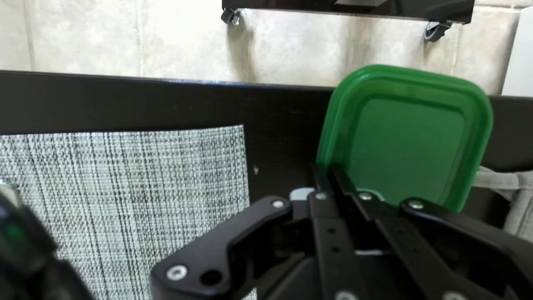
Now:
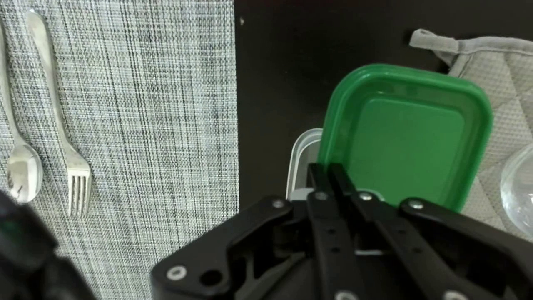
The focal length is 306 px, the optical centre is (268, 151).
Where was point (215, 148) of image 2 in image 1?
out of view
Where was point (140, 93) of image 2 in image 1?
[133, 260]
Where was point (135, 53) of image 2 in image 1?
[126, 216]
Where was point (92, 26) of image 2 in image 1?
[74, 190]
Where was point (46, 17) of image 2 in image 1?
[18, 185]
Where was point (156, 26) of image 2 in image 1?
[153, 185]
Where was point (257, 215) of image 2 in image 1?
on the gripper
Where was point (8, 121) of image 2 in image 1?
out of view
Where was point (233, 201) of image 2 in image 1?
out of view
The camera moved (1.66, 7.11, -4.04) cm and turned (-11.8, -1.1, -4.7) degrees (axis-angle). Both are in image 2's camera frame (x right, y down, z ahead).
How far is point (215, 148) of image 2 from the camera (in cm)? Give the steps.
In image 1: out of view, so can't triangulate
Estimated depth: about 27.7 cm
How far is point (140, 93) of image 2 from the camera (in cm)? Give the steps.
In image 1: (133, 260)
Lens distortion: small
With the camera's turn undone = (133, 260) rotated by (11.8, 1.1, 4.7) degrees = (140, 182)
Shift in y = 182 - 93 = 89 px
Pixels from centre = 182 - 151 = 31 px
Depth = (focal length * move down - pixels from centre * move ahead) / shift = (306 * 7.11 - 31 * (-4.04)) / 89 = (2175.66 - (-125.24)) / 89 = 2300.9 / 89 = 25.9 cm
